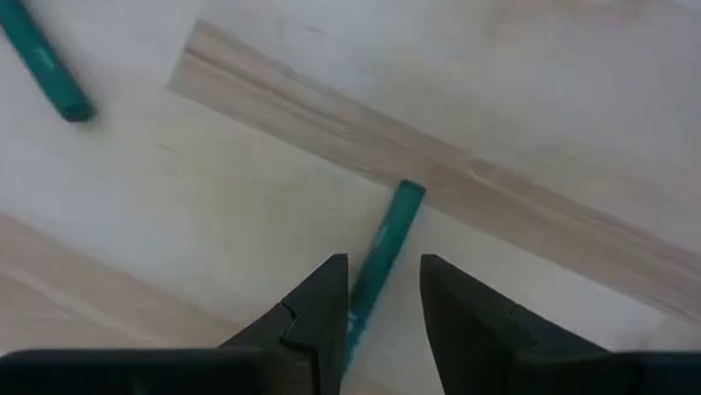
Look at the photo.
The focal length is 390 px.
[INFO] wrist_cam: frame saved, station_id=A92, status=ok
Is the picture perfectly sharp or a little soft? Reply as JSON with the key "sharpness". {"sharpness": "a little soft"}
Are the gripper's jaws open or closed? The gripper's jaws are open.
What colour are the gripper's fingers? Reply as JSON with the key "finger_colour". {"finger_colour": "black"}
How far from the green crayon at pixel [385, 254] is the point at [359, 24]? 68 mm
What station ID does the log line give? Station A92
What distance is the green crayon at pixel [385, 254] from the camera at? 113 mm
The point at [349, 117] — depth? 114 mm
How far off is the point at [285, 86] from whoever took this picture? 113 mm
